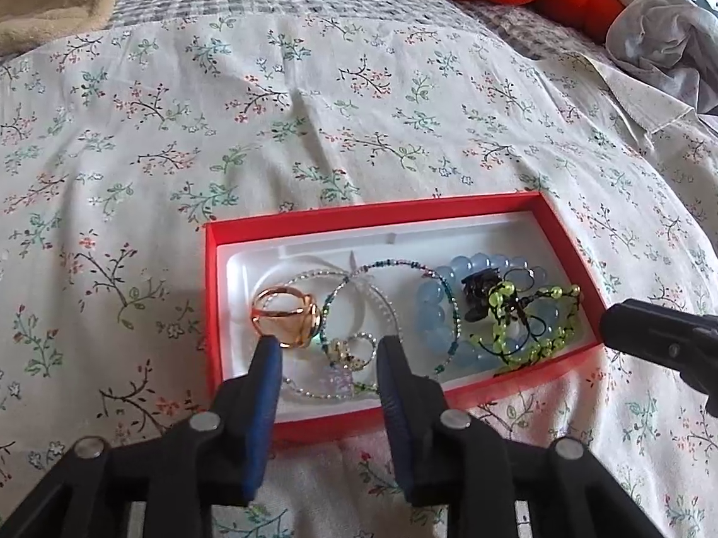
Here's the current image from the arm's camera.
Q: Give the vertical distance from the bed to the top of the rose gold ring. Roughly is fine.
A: around 43 mm
